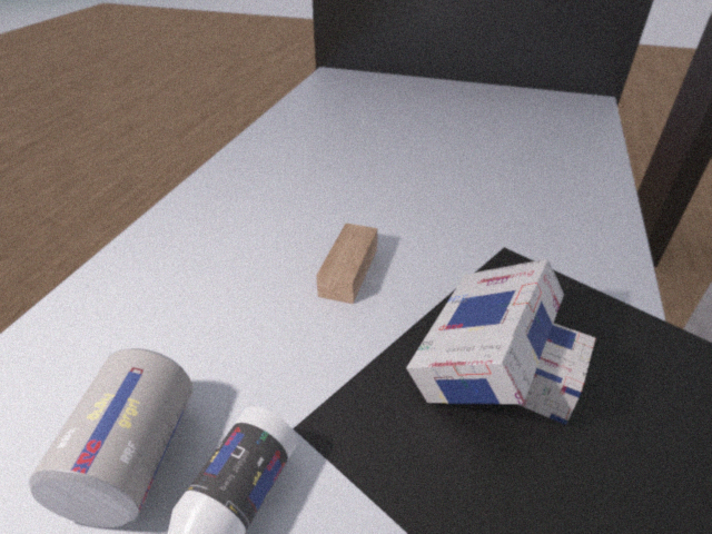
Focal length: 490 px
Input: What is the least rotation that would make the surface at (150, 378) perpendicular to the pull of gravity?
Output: around 32 degrees
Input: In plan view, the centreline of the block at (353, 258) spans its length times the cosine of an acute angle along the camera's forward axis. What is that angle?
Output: around 17 degrees
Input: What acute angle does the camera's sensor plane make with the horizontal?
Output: around 51 degrees
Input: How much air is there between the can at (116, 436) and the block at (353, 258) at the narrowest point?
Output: around 17.0 centimeters
